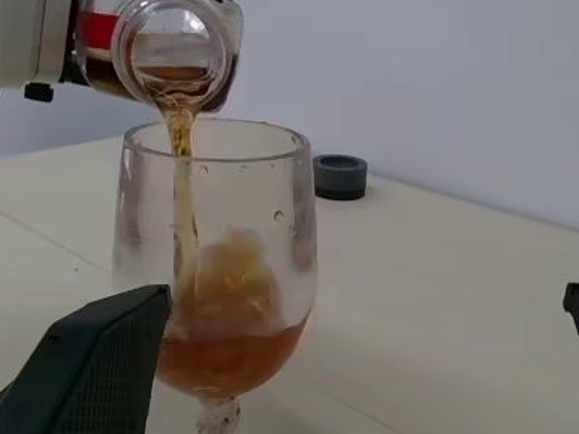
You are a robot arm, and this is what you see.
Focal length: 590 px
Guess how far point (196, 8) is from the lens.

0.188 meters.

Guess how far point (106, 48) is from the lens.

0.202 meters.

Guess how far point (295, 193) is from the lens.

0.183 meters.

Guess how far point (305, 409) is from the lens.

0.321 meters.

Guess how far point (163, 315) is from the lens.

0.100 meters.

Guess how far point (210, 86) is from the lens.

0.195 meters.

